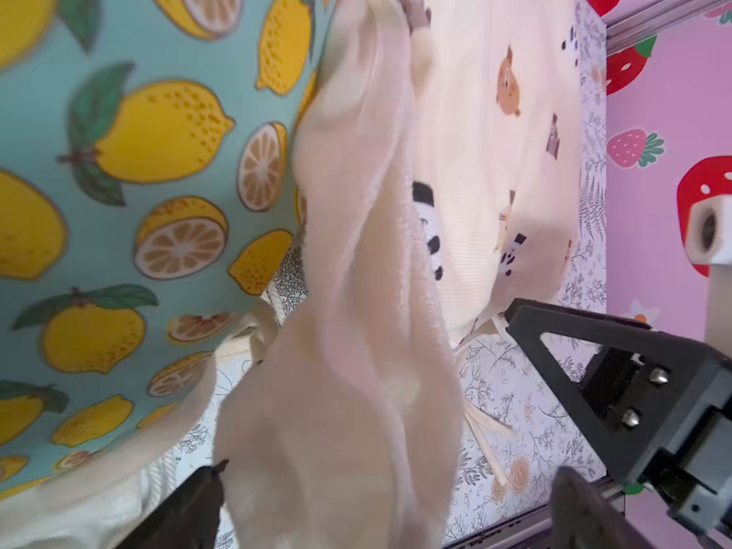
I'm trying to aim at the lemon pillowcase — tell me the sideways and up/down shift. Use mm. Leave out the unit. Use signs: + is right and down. (-47, -88)
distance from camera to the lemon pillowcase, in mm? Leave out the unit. 59
